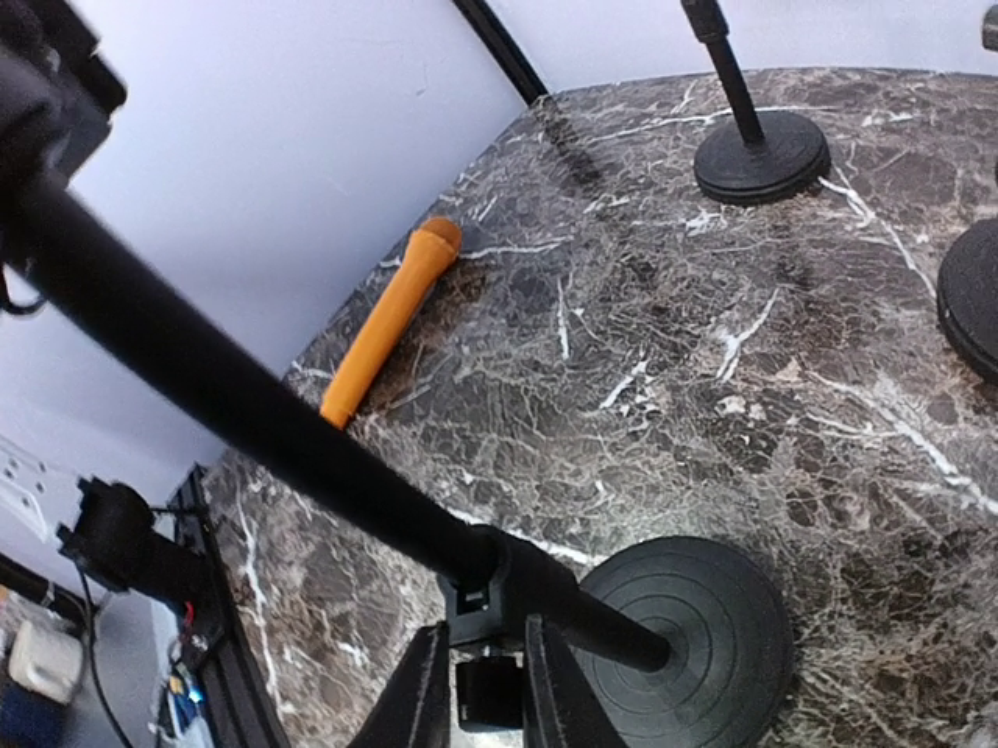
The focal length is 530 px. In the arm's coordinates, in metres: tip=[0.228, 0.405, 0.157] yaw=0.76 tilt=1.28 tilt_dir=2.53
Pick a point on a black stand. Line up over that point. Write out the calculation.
Black stand: pixel (764, 156)
Spot straight below the gripper: (668, 707)
Gap right in the picture ~ 0.156 m
Gap up in the picture ~ 0.310 m
Picture right, in the arm's axes = (cos(yaw), sin(yaw)) = (cos(0.76), sin(0.76)) = (0.725, 0.689)
Picture up, in the arm's axes = (-sin(yaw), cos(yaw)) = (-0.689, 0.725)
Move = gap right * picture right + gap up * picture up = 0.156 * (0.725, 0.689) + 0.310 * (-0.689, 0.725) = (-0.100, 0.332) m
Goal = tip + move = (0.228, 0.405) + (-0.100, 0.332) = (0.128, 0.737) m
Length of the move = sqrt((-0.100)**2 + 0.332**2) = 0.347 m
Lined up before moving (within 0.02 m)? 0.347 >= 0.02, so no
